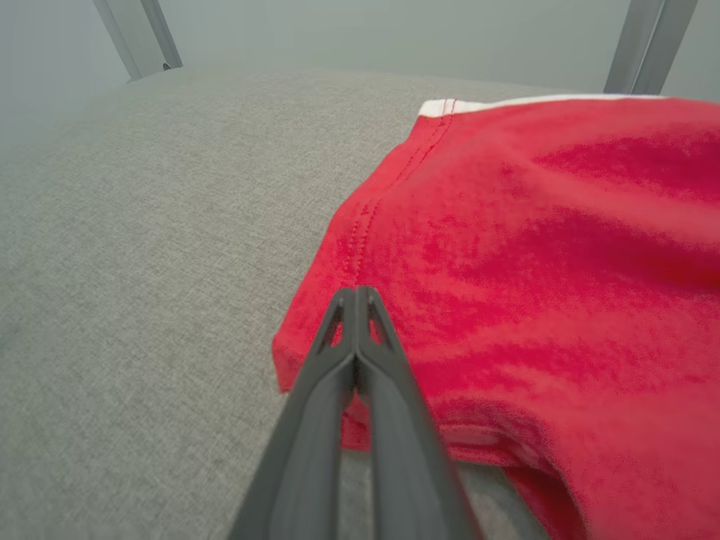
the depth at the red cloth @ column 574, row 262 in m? 0.106
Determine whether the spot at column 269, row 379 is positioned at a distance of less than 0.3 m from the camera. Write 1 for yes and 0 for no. 1
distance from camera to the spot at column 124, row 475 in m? 0.121
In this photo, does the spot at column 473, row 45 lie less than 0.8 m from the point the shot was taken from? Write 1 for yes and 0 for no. 1
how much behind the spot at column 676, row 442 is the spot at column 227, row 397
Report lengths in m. 0.059
